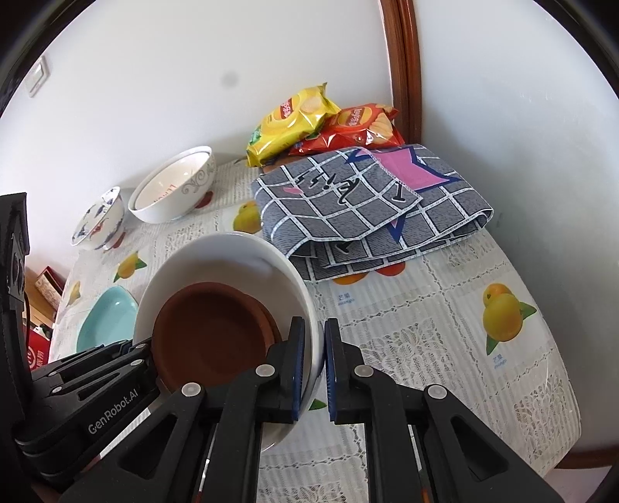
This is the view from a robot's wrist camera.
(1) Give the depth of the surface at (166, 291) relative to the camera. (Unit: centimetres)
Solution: approx. 13.3 cm
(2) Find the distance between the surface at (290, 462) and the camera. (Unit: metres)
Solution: approx. 0.150 m
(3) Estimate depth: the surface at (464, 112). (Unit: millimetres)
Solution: approx. 311 mm
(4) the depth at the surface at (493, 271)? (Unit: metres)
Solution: approx. 0.214 m
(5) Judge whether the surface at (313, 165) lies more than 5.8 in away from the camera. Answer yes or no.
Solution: yes
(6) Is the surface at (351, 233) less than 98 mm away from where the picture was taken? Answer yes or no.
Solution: no
